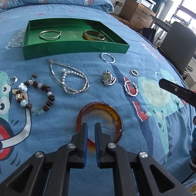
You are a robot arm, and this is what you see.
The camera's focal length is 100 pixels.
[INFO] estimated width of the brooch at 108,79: 29 mm.
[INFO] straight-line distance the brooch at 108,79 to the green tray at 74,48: 110 mm.
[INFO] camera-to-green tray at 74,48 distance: 218 mm.
